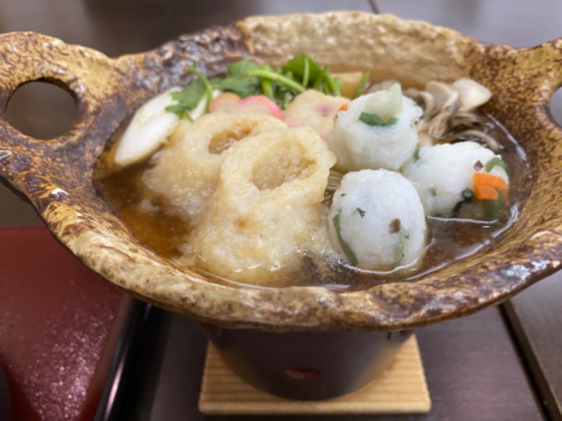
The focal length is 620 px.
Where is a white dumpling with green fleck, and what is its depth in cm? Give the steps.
Pixel: (459, 180)
Opposite edges: (405, 168), (506, 191)
Size in the image = sqrt((506 - 405)^2 + (191 - 168)^2) = 104 px
Physical size: about 4.6 cm
Depth = focal length * physical size / size in the image = 620 * 4.6 / 104 = 27.4 cm
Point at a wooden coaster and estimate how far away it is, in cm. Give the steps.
Pixel: (361, 401)
Opposite edges: (201, 395), (426, 389)
Size in the image = sqrt((426 - 201)^2 + (395 - 389)^2) = 225 px
Physical size: about 10.9 cm
Depth = focal length * physical size / size in the image = 620 * 10.9 / 225 = 30.0 cm
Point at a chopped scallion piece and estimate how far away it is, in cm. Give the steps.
Pixel: (343, 241)
Opposite edges: (334, 217), (354, 265)
Size in the image = sqrt((354 - 334)^2 + (265 - 217)^2) = 52 px
Physical size: about 2.2 cm
Depth = focal length * physical size / size in the image = 620 * 2.2 / 52 = 26.2 cm
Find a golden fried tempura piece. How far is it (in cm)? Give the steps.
Pixel: (263, 207)
Opposite edges: (221, 276), (311, 130)
Size in the image = sqrt((311 - 221)^2 + (276 - 130)^2) = 172 px
Physical size: about 7.2 cm
Depth = focal length * physical size / size in the image = 620 * 7.2 / 172 = 26.0 cm
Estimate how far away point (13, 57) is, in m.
0.294
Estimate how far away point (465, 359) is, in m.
0.321
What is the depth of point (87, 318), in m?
0.324
